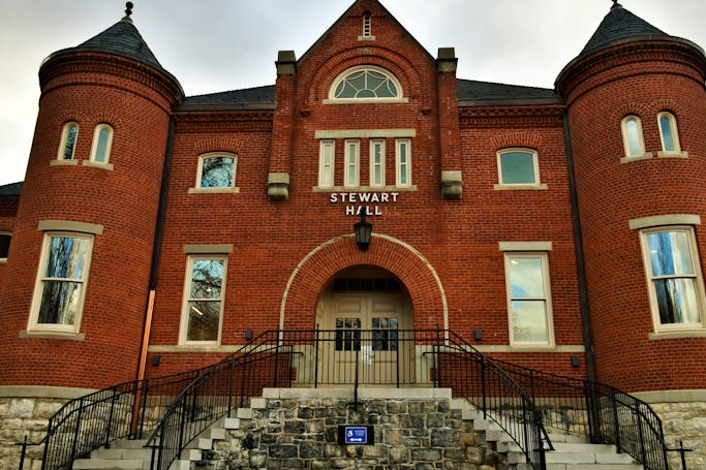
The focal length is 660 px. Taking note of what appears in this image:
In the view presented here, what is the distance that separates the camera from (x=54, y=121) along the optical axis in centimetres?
1478

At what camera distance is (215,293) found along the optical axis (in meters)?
14.7

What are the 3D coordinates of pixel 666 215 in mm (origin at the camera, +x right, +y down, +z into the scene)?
(6265, -393, 13033)

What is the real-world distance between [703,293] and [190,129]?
11.9 meters

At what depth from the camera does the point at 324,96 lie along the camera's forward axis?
16129mm

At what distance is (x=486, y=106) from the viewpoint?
50.7ft

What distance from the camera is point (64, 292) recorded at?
44.5ft

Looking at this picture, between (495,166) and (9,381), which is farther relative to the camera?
(495,166)

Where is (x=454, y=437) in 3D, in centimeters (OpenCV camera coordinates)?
(167, 334, 1088)

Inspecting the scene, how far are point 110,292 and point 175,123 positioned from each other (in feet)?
15.2

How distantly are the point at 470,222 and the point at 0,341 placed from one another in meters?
10.1

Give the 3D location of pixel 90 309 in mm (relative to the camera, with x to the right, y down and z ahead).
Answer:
(-5324, 1507, 13447)

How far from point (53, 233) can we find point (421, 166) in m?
8.14

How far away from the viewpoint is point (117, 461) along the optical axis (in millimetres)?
10985

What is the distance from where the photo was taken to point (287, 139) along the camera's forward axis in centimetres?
1550

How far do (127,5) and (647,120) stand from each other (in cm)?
1309

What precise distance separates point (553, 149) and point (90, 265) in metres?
10.6

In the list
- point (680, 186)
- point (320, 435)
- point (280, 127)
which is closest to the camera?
point (320, 435)

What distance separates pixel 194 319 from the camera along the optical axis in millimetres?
14571

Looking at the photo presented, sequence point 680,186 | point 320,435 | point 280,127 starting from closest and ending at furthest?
1. point 320,435
2. point 680,186
3. point 280,127

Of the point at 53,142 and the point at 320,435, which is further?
the point at 53,142

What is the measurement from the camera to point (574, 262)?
14.3m

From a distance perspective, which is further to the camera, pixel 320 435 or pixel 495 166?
pixel 495 166
